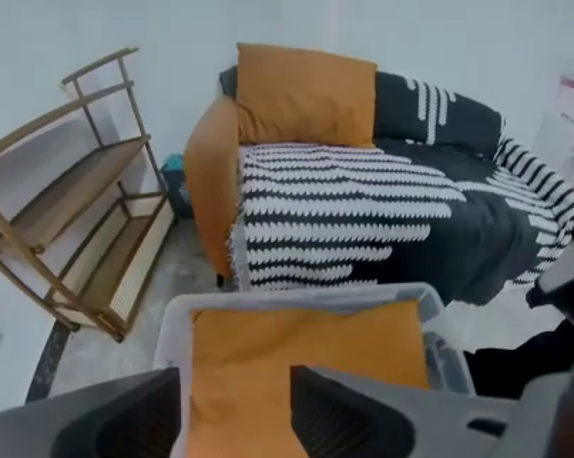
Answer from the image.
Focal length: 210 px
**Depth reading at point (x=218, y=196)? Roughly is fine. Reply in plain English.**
44 centimetres.

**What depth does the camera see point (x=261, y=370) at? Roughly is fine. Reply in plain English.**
It's about 33 centimetres away.

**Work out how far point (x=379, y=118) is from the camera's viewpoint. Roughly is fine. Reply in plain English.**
94 centimetres, roughly.

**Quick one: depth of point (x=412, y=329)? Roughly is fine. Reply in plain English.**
It's roughly 42 centimetres from the lens.

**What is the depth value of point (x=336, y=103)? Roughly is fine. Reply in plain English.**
About 72 centimetres from the camera.

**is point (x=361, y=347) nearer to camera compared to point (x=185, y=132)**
yes

